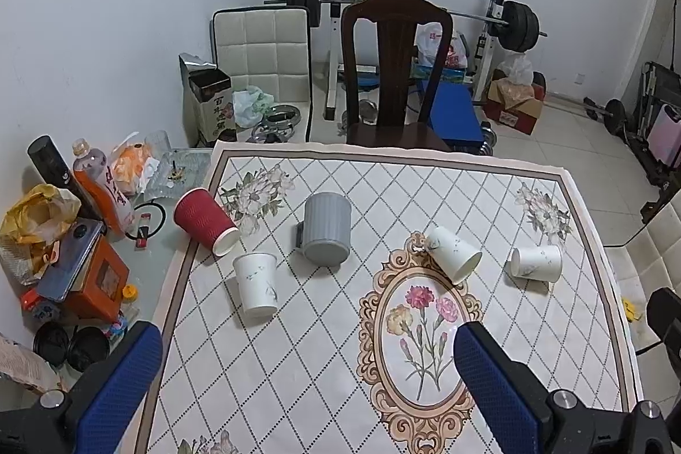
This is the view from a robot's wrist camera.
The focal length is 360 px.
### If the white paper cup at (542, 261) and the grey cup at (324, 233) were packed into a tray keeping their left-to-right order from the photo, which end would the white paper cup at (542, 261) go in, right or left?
right

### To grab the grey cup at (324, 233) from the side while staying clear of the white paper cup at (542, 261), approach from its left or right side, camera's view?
left

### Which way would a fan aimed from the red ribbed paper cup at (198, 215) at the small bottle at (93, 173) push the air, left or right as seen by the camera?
left

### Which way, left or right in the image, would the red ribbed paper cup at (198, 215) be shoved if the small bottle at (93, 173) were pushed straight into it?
right

